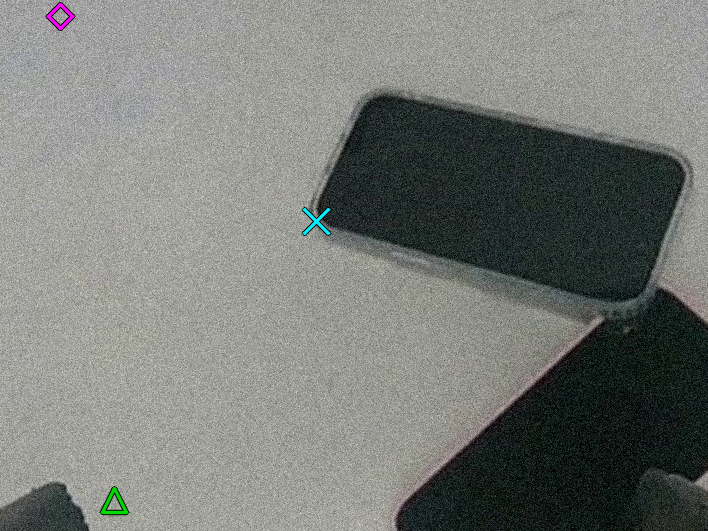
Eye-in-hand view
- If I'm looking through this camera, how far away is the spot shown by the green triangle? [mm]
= 400
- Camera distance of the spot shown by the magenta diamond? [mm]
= 500
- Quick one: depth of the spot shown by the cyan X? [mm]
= 424
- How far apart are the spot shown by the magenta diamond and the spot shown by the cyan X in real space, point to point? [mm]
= 184
